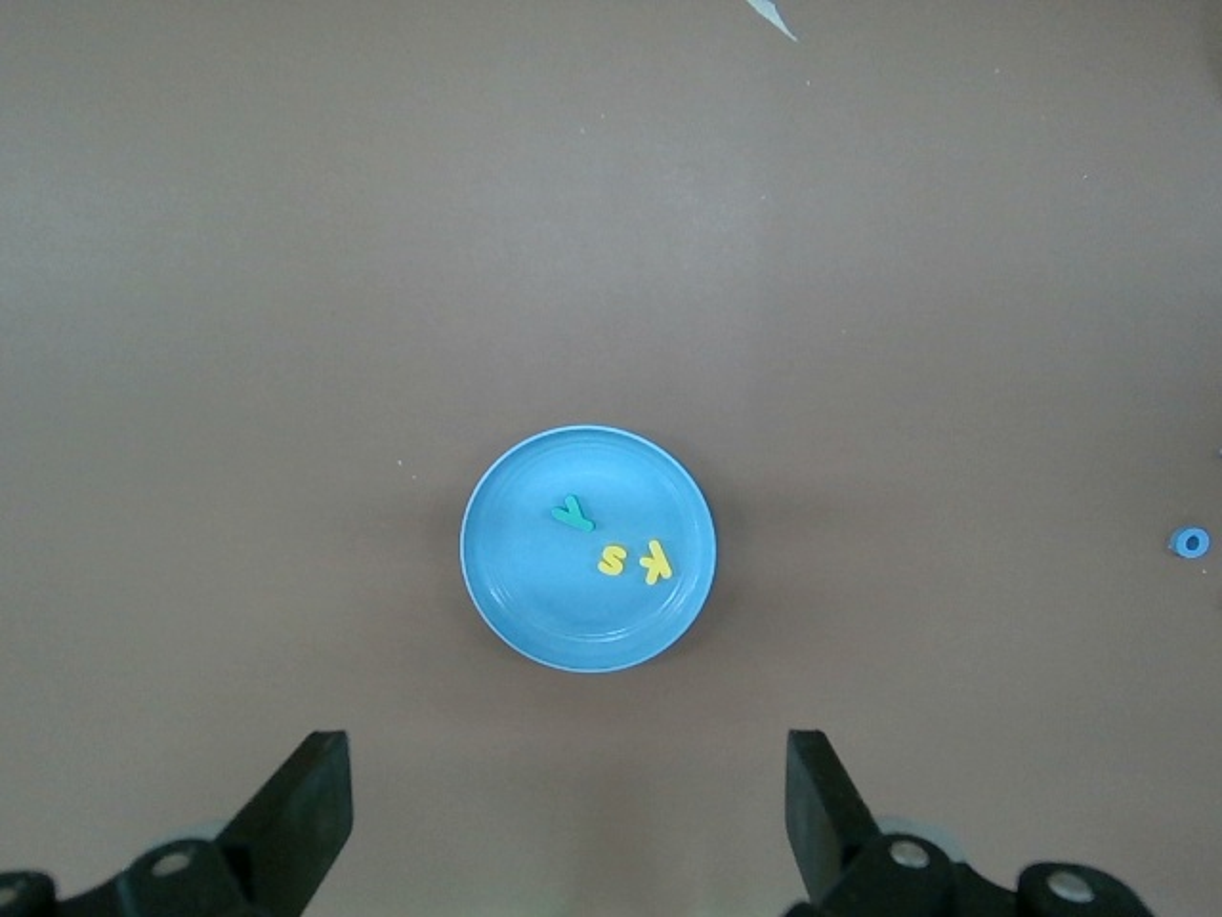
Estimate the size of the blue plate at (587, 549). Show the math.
True size: about 19.8 cm
Edges: (461, 549), (715, 549)
Size in the image = 715 - 461 = 254 px
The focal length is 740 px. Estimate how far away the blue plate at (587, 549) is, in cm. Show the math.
Distance from the camera = focal length * true size / size in the image = 740 * 19.8 / 254 = 57.7 cm
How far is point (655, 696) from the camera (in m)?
0.618
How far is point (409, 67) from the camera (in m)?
0.540
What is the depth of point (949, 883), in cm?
9.8
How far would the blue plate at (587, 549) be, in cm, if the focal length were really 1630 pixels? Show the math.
Distance from the camera = focal length * true size / size in the image = 1630 * 19.8 / 254 = 127.1 cm
